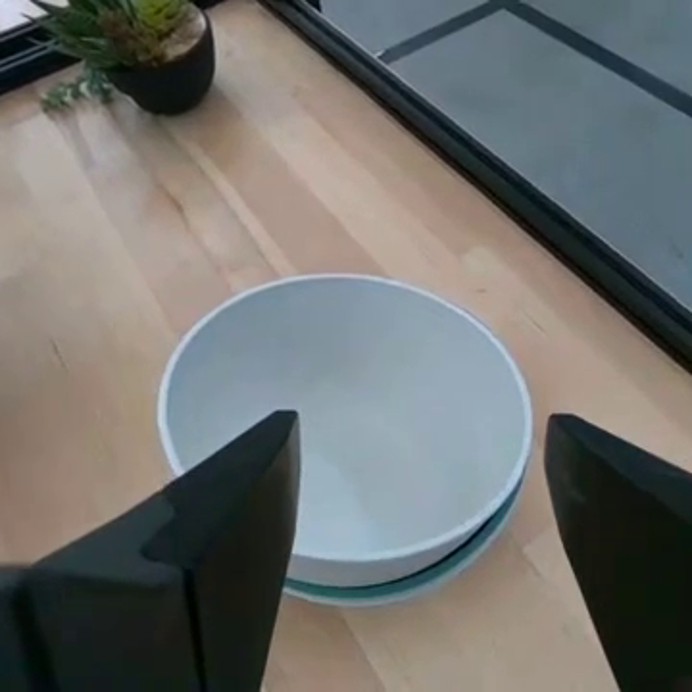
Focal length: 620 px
Q1. Report fingertip-to-white bowl at pixel 350,348 range.
1) 5.3 cm
2) 10.6 cm
3) 2.7 cm
4) 20.9 cm
A1. 4)

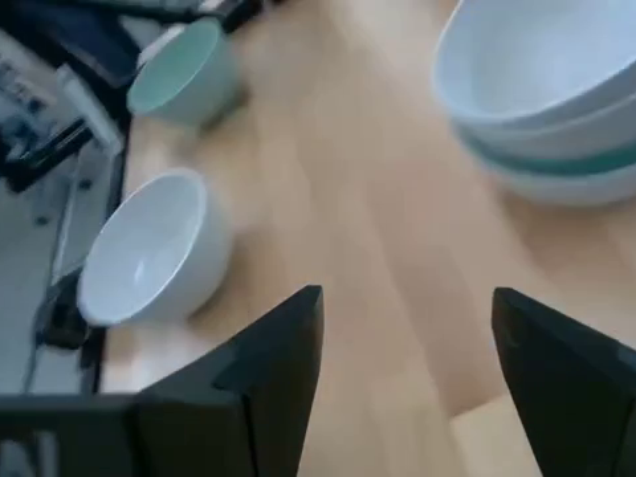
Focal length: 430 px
Q2. Report fingertip-to-white bowl at pixel 155,266 range.
1) 73.8 cm
2) 39.6 cm
3) 21.3 cm
A2. 2)

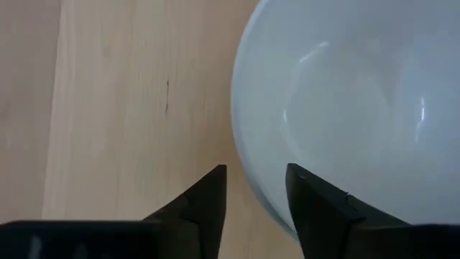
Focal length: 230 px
Q3. Report fingertip-to-white bowl at pixel 346,91 range.
1) 8.3 cm
2) 17.4 cm
A3. 1)

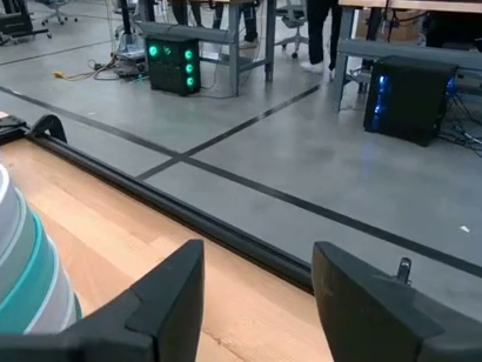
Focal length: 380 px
Q4. Report fingertip-to-teal bowl at pixel 9,319 range.
1) 33.0 cm
2) 8.5 cm
3) 13.4 cm
4) 21.0 cm
A4. 3)

